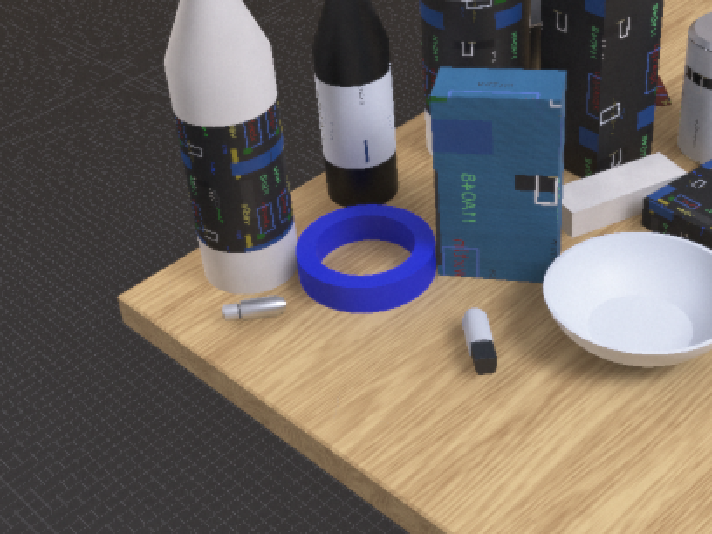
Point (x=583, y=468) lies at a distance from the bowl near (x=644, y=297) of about seventeen centimetres.
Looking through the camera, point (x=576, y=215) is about ninety-three centimetres away.
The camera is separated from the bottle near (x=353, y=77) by ninety-two centimetres.
